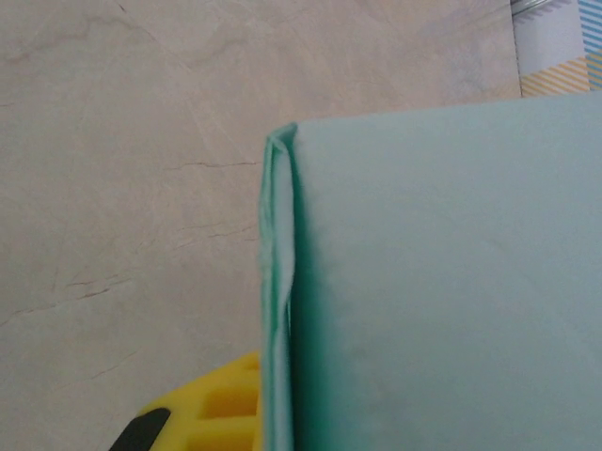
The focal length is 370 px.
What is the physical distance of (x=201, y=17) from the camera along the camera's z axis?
6.66 inches

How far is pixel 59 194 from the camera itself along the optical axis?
123 mm

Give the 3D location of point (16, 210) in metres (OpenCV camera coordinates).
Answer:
(-0.087, -0.005, 0.114)

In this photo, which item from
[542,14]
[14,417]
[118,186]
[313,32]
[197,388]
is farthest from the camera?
[542,14]

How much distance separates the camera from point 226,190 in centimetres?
16.9

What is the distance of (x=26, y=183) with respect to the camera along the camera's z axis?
0.117m

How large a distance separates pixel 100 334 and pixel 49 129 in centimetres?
7.2

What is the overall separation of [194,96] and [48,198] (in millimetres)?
74

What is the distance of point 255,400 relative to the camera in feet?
0.227

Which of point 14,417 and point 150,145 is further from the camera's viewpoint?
point 150,145

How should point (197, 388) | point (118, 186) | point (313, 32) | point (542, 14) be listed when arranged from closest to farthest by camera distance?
point (197, 388) → point (118, 186) → point (313, 32) → point (542, 14)

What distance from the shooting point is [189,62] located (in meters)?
0.162

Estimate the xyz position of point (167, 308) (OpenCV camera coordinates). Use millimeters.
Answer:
(-50, 32, 145)

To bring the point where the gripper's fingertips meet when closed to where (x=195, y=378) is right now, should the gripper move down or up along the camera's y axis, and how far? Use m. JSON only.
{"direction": "down", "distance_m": 0.026}

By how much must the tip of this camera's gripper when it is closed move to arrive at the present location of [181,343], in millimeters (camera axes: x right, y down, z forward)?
(-46, 11, 54)

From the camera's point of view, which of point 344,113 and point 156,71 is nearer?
point 156,71

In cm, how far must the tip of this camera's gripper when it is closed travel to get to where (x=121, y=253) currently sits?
8.1

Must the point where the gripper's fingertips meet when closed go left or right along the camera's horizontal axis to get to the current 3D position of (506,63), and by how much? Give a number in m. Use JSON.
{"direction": "right", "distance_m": 0.298}

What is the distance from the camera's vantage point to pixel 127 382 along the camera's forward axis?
0.131 meters

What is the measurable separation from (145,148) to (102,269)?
4.9 cm

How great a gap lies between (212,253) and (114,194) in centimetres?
4.6

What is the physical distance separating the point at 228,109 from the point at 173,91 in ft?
0.090

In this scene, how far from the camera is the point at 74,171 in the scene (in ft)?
0.415

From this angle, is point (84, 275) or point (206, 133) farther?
point (206, 133)

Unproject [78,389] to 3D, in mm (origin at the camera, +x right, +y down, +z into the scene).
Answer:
(-72, 54, 121)

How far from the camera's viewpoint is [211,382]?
71mm

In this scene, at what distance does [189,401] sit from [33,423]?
0.271ft
